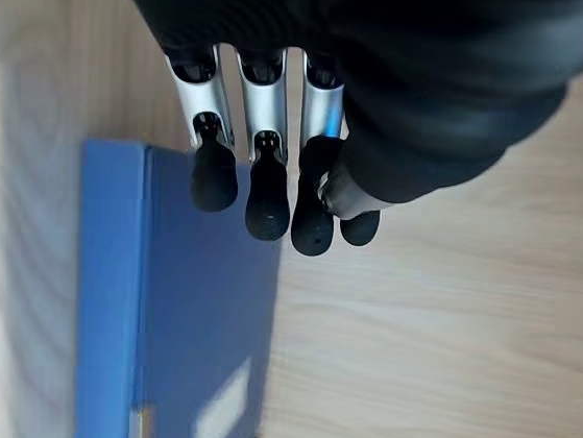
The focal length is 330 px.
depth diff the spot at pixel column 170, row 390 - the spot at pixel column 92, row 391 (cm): 2.7
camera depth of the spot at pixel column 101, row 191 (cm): 17.0
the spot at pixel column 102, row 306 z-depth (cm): 17.2
